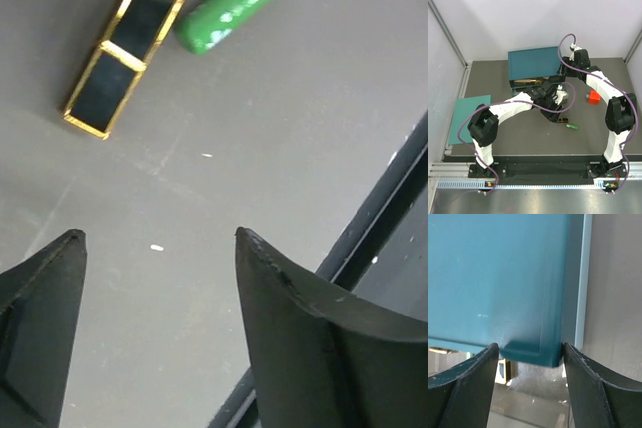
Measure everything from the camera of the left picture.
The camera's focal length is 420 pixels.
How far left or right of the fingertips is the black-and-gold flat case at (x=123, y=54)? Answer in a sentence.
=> Laterally, the black-and-gold flat case at (x=123, y=54) lies away from the gripper tips by 1.6 cm left.
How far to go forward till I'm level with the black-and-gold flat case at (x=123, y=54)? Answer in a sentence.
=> Ignoring sideways offset, the black-and-gold flat case at (x=123, y=54) is ahead of the fingertips along the tool axis by 8.6 cm.
